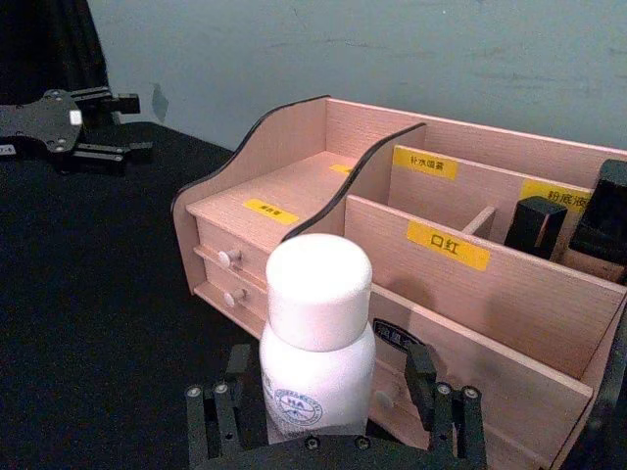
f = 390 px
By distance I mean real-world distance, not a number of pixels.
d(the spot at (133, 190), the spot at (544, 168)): 48cm
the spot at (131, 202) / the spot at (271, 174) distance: 24cm
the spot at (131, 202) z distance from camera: 49cm
